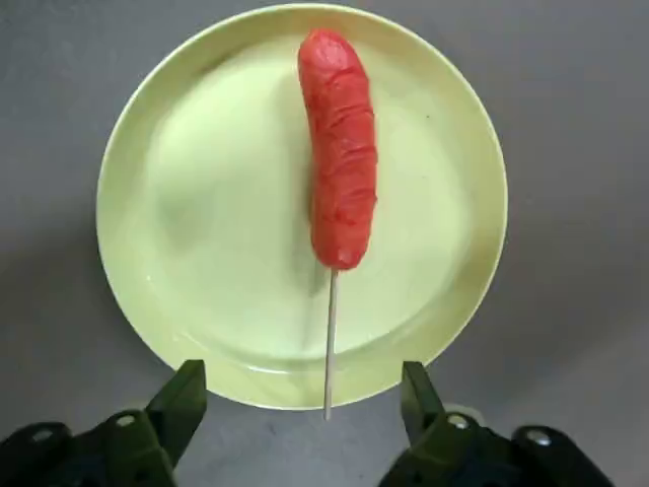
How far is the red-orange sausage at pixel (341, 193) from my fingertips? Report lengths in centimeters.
7.5 centimetres
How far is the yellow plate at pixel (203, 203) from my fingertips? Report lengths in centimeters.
8.9 centimetres
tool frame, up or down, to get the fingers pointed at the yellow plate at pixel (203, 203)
up
